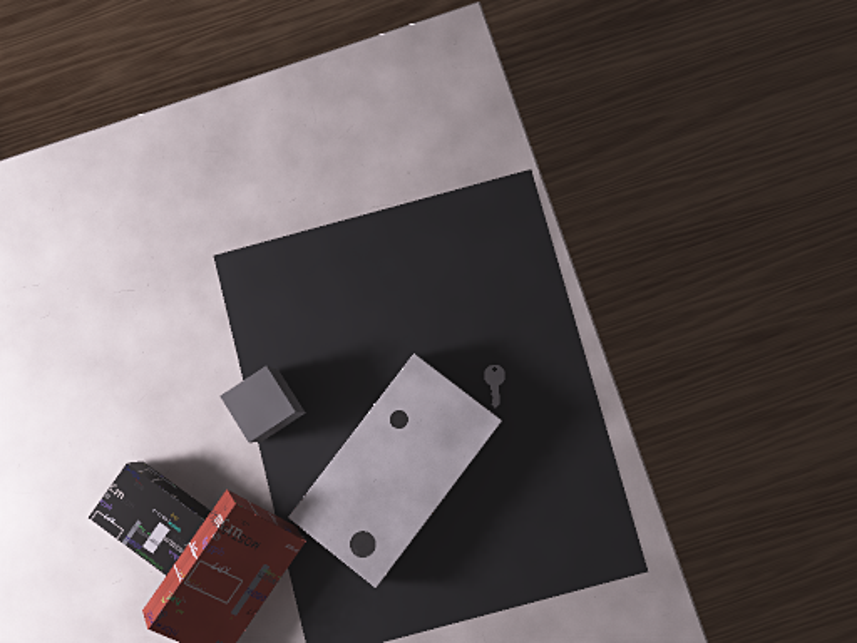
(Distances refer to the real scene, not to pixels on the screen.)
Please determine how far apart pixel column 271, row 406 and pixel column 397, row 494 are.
around 5.1 inches

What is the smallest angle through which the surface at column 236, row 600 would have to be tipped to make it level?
around 34°

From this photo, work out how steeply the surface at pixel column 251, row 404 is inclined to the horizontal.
around 0°

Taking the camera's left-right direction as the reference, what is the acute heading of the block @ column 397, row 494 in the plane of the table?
around 53°

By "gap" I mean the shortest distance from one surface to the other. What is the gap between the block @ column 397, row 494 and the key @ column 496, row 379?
around 0.2 inches

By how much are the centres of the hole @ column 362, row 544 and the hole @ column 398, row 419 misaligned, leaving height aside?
around 4.2 inches

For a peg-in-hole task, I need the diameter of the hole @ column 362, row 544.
around 0.9 inches

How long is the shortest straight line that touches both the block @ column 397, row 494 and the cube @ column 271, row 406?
around 1.9 inches

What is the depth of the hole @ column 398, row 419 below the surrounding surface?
around 0.7 inches

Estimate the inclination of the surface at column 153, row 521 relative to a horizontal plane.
around 0°

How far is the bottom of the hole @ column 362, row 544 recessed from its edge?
around 0.9 inches

